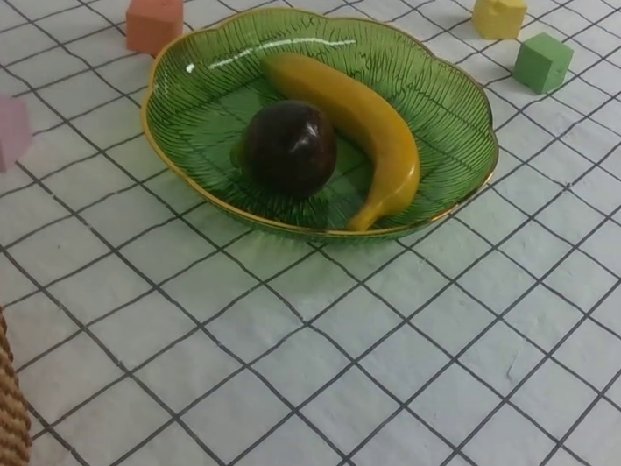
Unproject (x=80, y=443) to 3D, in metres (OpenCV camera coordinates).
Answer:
(-0.118, 0.109, 0.425)

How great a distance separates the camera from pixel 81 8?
721mm

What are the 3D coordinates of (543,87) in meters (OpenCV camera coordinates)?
(0.208, -0.131, 0.694)

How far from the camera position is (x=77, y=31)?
0.693 meters

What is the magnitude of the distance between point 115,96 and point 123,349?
0.794 ft

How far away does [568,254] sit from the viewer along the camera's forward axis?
56.6 cm

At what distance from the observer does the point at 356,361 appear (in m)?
0.479

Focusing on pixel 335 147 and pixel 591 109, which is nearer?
pixel 335 147

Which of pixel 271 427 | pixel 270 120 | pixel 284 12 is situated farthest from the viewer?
pixel 284 12

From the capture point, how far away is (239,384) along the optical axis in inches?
18.07

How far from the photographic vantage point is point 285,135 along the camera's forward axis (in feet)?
1.700

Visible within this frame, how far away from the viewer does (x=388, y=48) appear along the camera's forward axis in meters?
0.650

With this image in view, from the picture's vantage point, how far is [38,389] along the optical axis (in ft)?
1.464

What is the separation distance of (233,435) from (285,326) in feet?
0.267

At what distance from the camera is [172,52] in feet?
1.973

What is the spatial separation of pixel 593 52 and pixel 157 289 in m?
0.513

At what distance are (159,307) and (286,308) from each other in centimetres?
7.6

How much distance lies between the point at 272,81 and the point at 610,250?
0.296 meters

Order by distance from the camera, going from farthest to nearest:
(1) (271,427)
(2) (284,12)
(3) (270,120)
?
(2) (284,12), (3) (270,120), (1) (271,427)

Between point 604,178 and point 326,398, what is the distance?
1.067 feet

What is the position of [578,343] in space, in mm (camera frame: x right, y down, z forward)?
(177, 73, 506)

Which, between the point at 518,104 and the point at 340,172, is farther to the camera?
the point at 518,104

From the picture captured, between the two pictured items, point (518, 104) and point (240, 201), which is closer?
point (240, 201)
